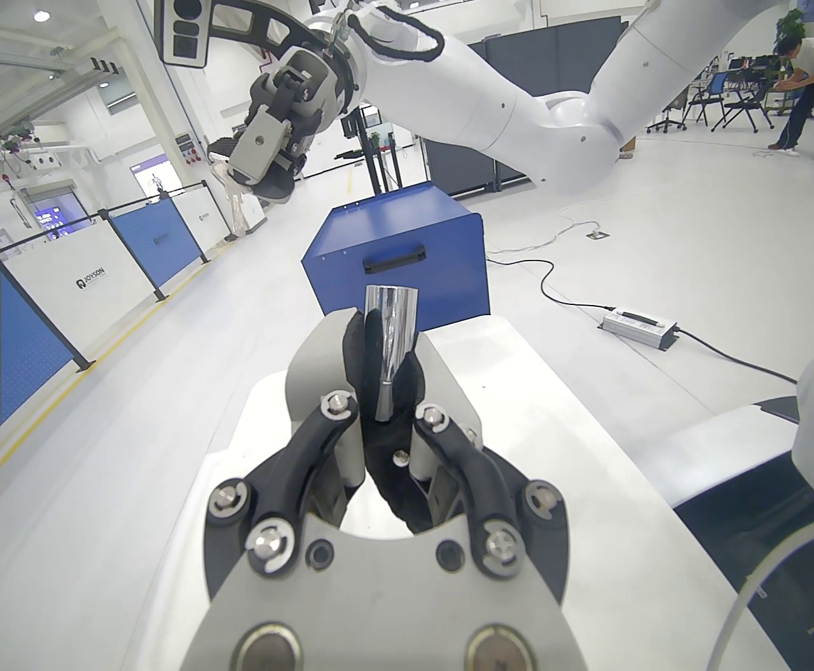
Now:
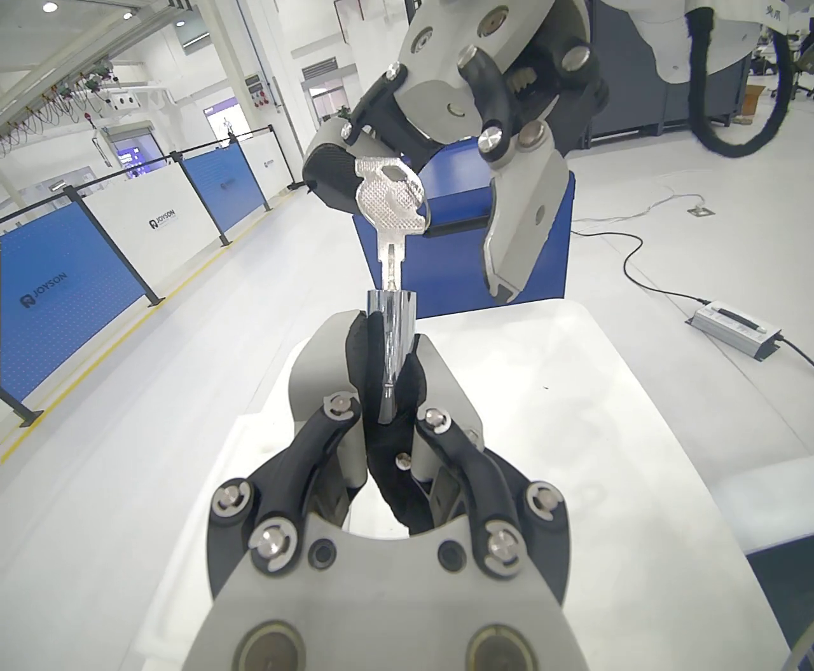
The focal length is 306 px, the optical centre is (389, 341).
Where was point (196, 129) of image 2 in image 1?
[122, 187]
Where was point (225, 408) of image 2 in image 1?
[175, 469]
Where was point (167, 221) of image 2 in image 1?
[96, 280]
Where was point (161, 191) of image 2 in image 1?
[88, 249]
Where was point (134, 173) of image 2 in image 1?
[55, 234]
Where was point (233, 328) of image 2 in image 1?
[176, 384]
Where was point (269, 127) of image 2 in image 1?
[203, 182]
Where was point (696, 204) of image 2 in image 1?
[593, 230]
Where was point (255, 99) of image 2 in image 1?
[187, 156]
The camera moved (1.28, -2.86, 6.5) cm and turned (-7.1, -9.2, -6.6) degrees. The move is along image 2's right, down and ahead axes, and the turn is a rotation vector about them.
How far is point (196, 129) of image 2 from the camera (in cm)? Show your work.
Same point in image 1: (122, 187)
Lens distortion: too large to triangulate
Depth ≈ 488.5 cm
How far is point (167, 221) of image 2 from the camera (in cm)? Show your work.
Same point in image 1: (96, 280)
Lens distortion: too large to triangulate
Depth ≈ 323.8 cm
